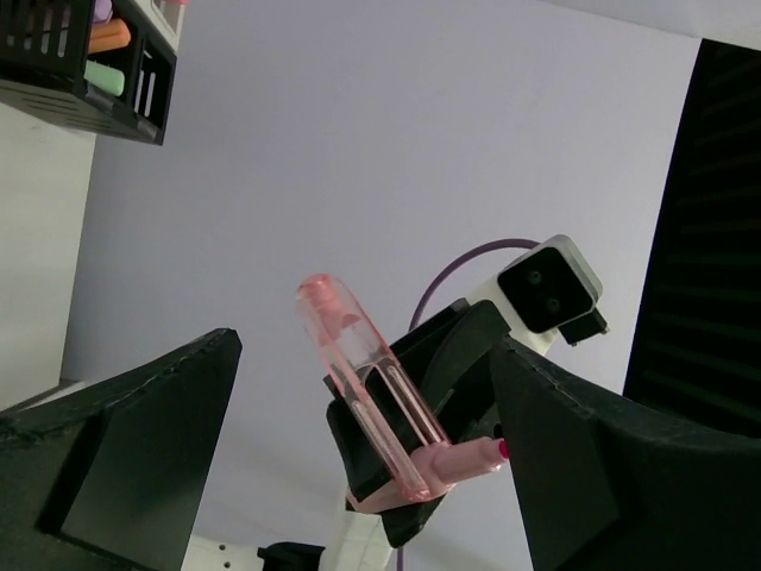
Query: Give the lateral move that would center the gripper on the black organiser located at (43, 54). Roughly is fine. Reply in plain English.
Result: Probably 267 millimetres left.
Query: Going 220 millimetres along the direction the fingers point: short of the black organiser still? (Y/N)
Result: Y
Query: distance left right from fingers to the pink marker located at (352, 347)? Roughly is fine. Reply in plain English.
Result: Approximately 3 millimetres left.
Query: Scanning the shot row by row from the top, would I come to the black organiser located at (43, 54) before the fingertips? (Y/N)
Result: Y.
